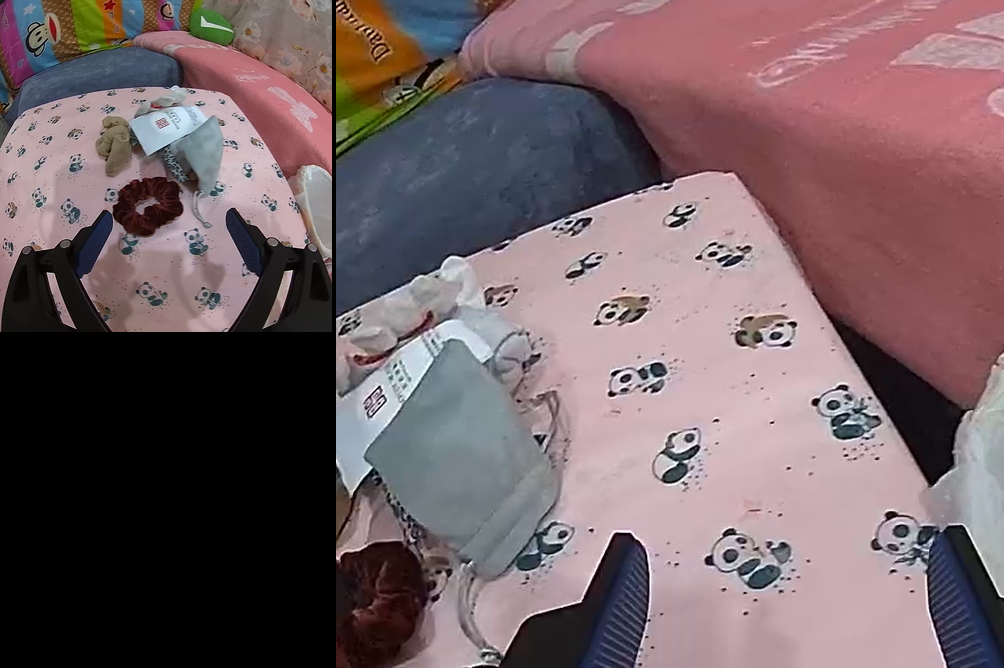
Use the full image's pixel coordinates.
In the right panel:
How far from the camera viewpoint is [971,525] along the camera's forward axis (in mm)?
240

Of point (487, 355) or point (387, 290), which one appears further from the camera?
point (387, 290)

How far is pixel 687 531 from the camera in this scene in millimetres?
304

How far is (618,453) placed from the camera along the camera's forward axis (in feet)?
1.159

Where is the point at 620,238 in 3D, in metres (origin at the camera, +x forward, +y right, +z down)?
(0.509, -0.037, -0.068)

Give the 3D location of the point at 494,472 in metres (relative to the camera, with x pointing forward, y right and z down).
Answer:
(0.317, -0.083, 0.063)

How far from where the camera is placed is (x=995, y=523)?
0.243 meters

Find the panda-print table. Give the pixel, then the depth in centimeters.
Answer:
(738,301), 41.4 centimeters

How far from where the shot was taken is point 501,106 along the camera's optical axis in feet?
2.886

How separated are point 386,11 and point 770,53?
0.667 m

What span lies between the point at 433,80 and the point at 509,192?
0.430 meters

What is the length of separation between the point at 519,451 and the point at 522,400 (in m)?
0.083

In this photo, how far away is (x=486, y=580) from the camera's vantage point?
0.317 meters

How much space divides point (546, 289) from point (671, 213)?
0.356 feet

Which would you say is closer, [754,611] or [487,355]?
[754,611]

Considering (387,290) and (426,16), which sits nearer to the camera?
(387,290)

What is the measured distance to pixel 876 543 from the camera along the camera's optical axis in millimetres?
268

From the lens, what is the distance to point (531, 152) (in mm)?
789
